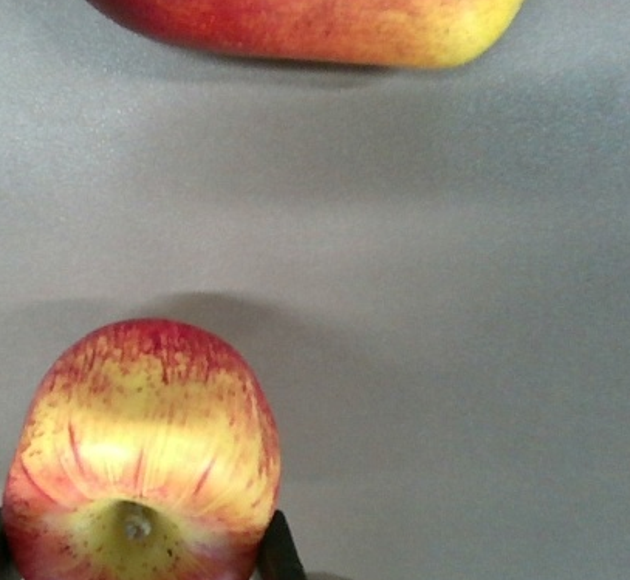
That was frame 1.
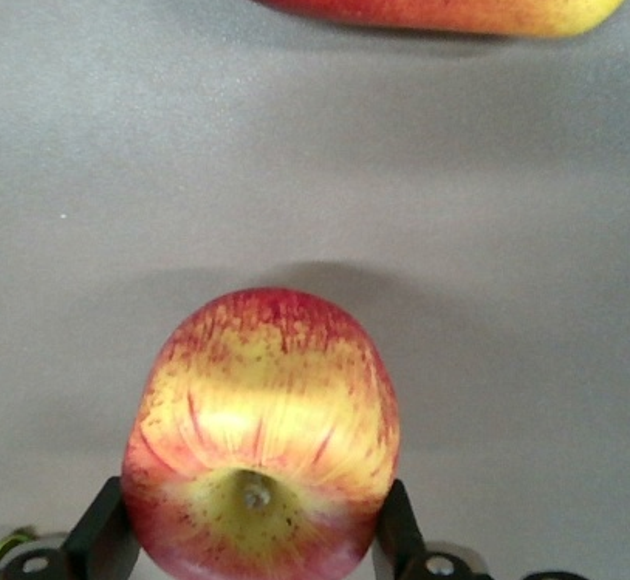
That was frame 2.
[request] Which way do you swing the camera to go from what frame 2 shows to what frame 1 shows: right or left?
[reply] right
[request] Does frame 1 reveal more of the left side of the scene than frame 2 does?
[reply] no
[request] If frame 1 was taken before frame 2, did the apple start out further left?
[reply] yes
